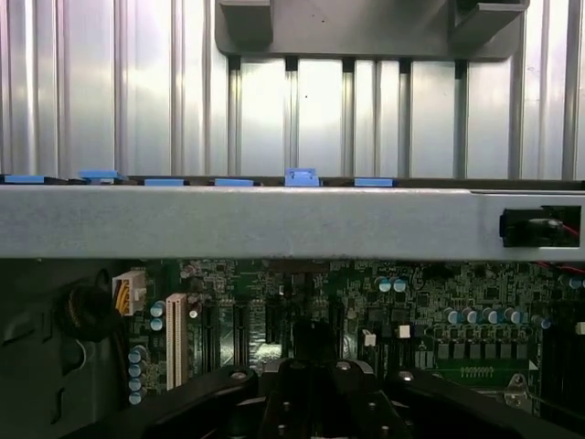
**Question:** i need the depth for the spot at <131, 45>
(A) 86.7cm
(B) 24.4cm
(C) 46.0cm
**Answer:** (B)

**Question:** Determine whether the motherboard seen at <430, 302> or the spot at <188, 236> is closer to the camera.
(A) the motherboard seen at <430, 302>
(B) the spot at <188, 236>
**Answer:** (B)

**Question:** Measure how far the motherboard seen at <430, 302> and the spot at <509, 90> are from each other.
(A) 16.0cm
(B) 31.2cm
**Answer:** (A)

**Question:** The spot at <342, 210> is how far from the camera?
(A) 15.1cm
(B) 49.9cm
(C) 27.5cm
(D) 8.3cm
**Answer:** (D)

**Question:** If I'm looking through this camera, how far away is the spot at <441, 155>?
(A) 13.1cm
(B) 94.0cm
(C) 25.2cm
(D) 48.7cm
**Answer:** (C)

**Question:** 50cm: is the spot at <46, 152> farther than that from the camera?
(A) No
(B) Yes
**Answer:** (A)

